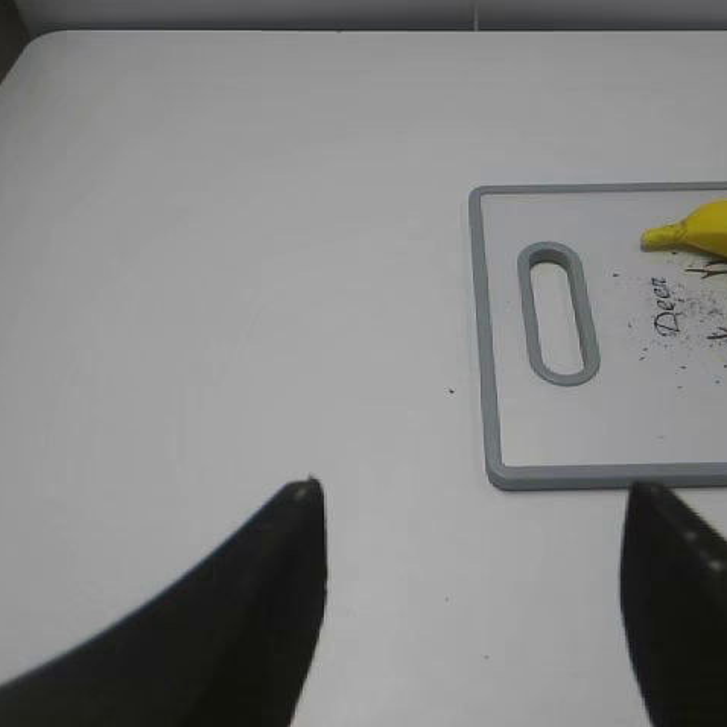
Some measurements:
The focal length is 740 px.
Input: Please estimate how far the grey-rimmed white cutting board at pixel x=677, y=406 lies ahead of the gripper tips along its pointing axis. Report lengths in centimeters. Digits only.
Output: 25.6
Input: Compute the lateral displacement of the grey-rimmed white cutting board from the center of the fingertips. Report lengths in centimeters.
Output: right: 11.0
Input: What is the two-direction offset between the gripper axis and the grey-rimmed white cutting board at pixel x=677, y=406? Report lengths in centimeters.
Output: right: 11.0; down: 9.9
